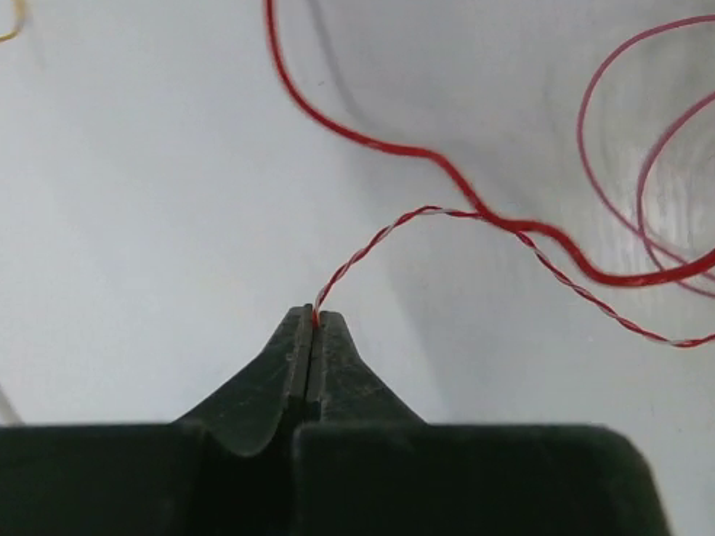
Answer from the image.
nearer the camera? the surface at (625, 128) or the surface at (680, 405)
A) the surface at (680, 405) B) the surface at (625, 128)
B)
Report the depth value at the surface at (80, 186).
A) 538 mm B) 249 mm
B)
How far into the scene is the surface at (12, 22), counting from the camera?
A) 386 mm B) 217 mm
B)
